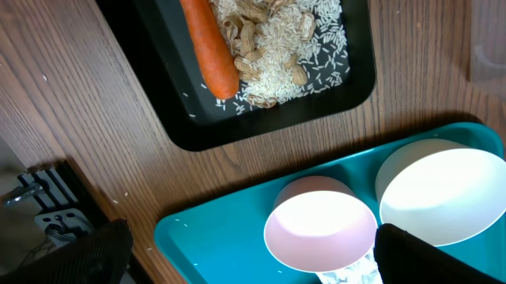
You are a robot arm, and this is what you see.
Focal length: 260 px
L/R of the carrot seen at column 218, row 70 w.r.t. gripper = left
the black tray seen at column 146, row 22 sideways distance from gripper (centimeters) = left 9.5
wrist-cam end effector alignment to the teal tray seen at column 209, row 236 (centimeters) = left 6.0 and down 19.6
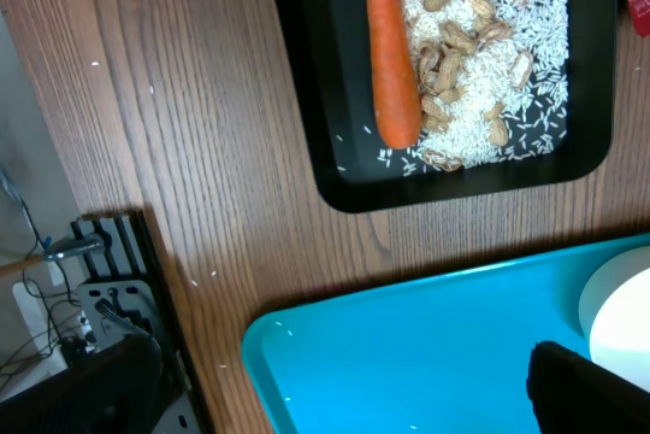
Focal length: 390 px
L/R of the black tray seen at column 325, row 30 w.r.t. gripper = left
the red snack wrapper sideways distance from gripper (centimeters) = right 17.3
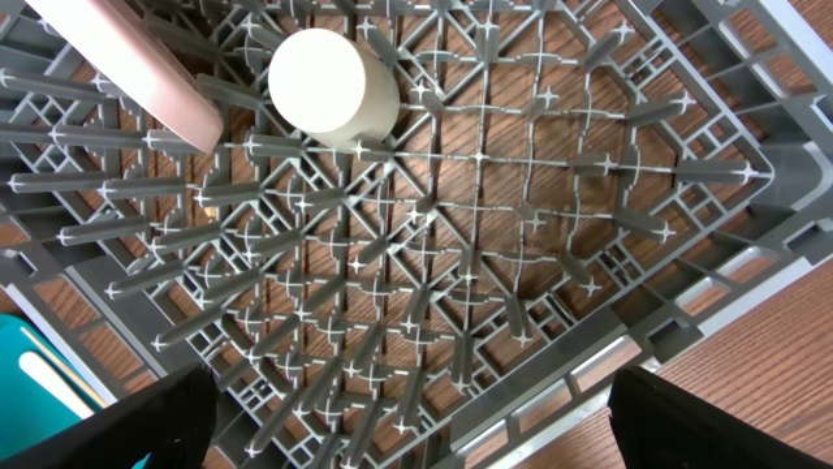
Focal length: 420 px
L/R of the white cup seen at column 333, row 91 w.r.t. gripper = left
